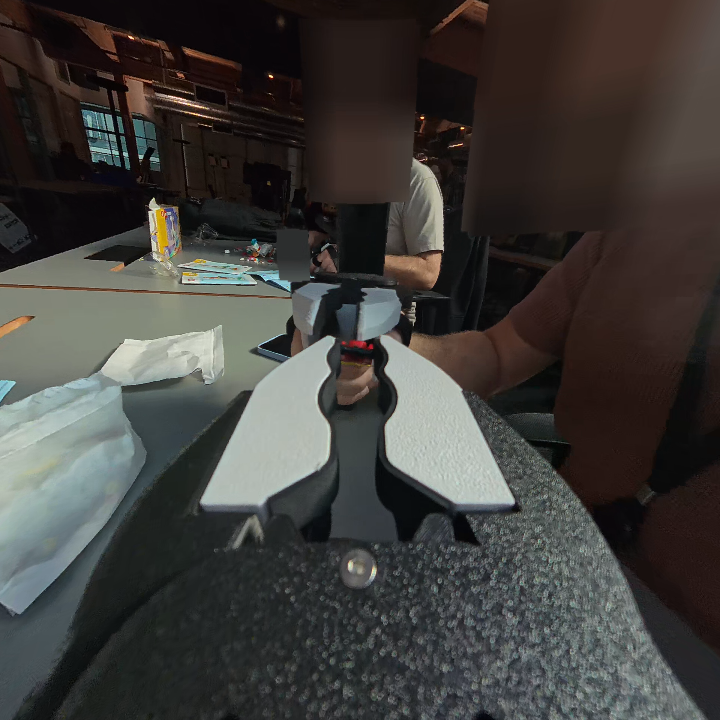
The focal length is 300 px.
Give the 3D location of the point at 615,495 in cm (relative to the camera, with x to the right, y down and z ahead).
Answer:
(22.7, 12.0, 26.8)

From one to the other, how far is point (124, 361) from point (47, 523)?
0.253m

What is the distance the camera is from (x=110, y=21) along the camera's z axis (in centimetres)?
325.8

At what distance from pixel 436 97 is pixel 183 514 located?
19.690 ft

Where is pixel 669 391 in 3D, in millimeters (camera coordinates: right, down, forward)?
(237, 24, 232)

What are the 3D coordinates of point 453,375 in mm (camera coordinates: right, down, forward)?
(127, 21, 407)

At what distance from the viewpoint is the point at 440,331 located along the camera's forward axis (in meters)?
1.249

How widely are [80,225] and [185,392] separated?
4.531m

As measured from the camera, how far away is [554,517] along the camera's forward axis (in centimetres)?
6.0

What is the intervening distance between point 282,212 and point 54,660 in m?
5.475

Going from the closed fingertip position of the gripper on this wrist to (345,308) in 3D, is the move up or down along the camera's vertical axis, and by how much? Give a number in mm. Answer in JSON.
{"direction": "up", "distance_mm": 30}

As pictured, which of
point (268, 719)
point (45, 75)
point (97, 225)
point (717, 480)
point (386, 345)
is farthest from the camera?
point (45, 75)

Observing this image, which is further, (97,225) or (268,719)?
(97,225)

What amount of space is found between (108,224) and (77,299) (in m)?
4.360

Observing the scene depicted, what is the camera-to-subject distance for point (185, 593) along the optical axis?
47mm

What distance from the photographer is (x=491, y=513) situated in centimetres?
6.2

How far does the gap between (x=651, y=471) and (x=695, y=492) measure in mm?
31

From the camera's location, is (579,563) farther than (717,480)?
No

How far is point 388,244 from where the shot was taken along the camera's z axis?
1082 mm

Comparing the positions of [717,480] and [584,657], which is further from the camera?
[717,480]

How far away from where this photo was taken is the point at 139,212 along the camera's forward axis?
4.200m

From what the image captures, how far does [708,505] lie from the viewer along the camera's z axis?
204 millimetres

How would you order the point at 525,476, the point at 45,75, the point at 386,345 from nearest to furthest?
the point at 525,476 → the point at 386,345 → the point at 45,75

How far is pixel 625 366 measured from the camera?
263 millimetres

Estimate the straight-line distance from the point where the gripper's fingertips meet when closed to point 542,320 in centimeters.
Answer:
33.4

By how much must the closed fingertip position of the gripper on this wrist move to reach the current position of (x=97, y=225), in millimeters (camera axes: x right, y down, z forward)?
(-3108, -1579, 3435)

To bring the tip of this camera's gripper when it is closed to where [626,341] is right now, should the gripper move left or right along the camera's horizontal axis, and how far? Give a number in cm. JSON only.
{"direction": "right", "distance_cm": 23.3}
